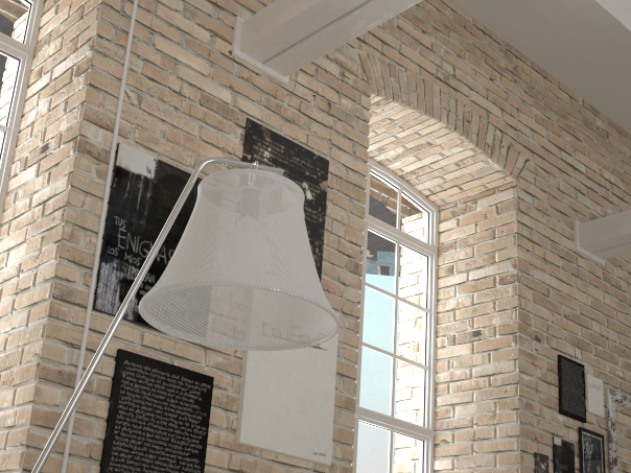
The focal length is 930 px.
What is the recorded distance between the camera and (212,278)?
6.15 feet

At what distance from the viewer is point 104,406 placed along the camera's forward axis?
12.1 feet

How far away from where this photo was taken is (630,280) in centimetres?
720

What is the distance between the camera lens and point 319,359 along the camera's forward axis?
461 centimetres

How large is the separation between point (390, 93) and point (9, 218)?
8.01 ft

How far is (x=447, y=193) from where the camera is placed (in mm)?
6661

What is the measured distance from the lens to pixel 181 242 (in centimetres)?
205

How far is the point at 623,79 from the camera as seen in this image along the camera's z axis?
7124 millimetres

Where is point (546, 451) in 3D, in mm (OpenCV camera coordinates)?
(1428, 1338, 5862)

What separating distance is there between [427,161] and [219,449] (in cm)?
296

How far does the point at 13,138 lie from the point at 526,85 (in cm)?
381

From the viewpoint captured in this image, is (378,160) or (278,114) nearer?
(278,114)

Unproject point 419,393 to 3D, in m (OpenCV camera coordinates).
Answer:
(0.69, 1.04, 6.23)

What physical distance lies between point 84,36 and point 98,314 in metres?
1.34

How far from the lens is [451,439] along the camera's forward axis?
238 inches

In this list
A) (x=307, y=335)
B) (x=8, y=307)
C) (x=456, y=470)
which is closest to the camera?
(x=307, y=335)

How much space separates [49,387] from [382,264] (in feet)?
10.4

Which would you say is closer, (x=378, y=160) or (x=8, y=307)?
(x=8, y=307)

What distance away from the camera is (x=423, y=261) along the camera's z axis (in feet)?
21.7

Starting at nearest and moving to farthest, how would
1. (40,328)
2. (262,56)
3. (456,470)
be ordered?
1. (40,328)
2. (262,56)
3. (456,470)

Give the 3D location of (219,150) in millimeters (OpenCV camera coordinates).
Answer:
(-466, -414, 4523)

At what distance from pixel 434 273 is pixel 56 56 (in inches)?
126

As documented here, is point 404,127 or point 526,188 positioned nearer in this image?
point 404,127
